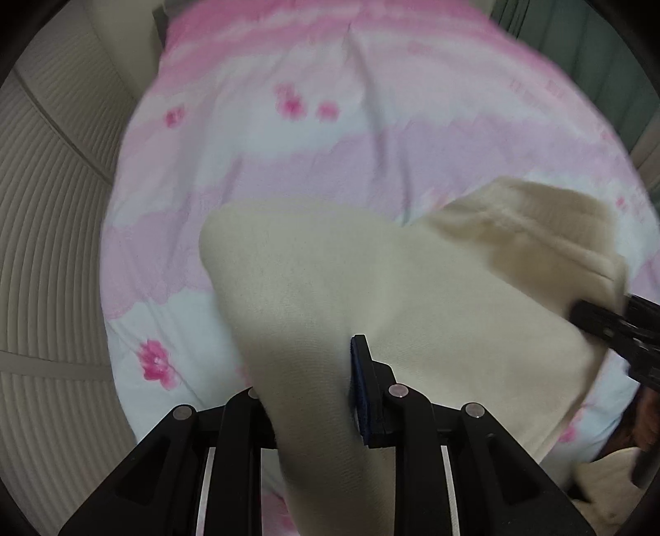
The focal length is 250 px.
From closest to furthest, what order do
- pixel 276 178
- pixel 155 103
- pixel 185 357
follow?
pixel 185 357 → pixel 276 178 → pixel 155 103

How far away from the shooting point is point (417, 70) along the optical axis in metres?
0.322

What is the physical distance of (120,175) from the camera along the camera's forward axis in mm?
288

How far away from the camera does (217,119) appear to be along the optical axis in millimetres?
296

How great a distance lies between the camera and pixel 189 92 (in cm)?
35.4

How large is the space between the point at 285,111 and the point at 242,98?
84mm

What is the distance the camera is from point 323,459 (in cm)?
6.7

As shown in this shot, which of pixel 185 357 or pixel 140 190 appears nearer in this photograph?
pixel 185 357

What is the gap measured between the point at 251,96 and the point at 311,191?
0.207 m

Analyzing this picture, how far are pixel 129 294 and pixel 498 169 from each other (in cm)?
53.3

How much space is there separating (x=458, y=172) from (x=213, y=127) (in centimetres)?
35.1

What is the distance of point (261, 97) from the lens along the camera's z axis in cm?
30.2

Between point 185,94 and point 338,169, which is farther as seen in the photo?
point 185,94

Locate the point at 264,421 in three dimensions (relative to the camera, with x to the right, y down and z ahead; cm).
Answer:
(-2.0, 4.5, 7.1)

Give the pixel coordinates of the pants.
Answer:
(413, 297)

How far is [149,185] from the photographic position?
282 mm

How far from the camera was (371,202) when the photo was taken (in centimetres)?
27.3

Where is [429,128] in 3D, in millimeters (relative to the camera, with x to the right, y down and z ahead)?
(151, -223, 303)
